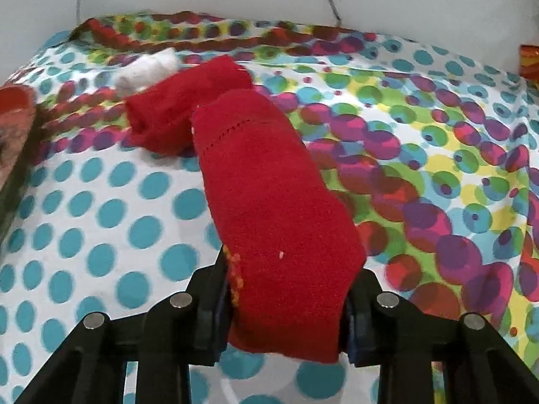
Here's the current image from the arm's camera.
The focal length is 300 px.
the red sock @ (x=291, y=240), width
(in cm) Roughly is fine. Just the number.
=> 4
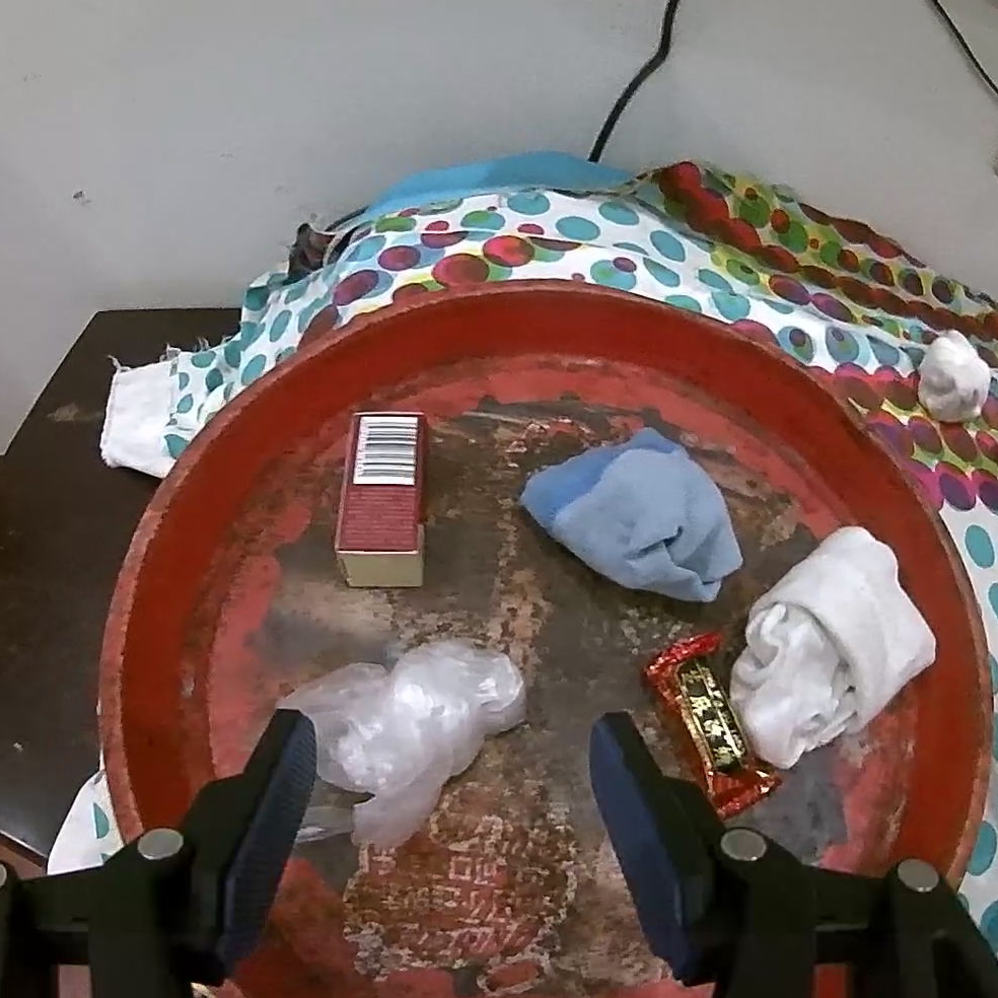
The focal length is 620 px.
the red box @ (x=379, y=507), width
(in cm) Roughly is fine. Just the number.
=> 3
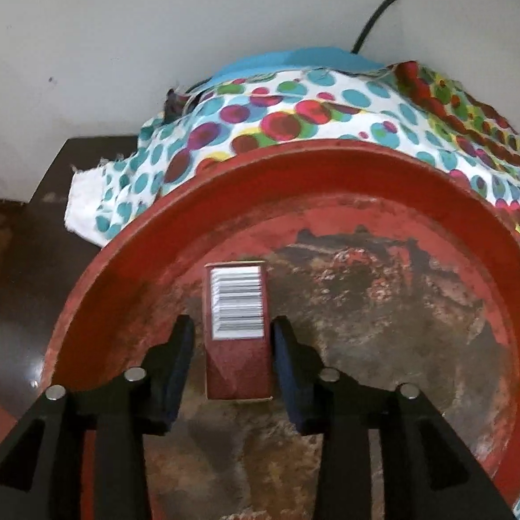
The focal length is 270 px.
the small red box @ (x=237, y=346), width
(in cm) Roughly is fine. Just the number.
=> 3
